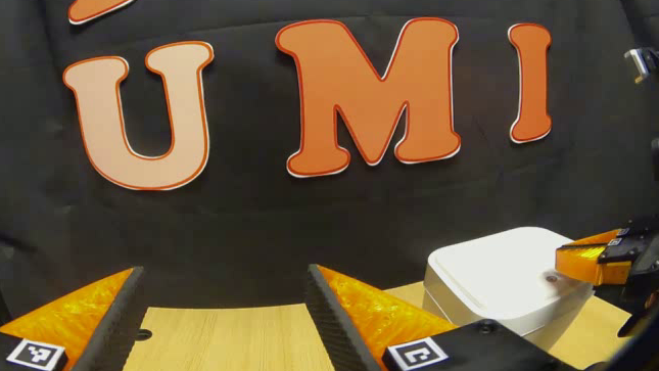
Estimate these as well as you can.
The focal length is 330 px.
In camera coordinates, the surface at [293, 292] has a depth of 66 centimeters.
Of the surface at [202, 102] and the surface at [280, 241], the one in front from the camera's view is the surface at [202, 102].
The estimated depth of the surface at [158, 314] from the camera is 57 centimeters.
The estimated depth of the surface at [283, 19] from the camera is 47 centimeters.
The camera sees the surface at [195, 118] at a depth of 49 centimeters.
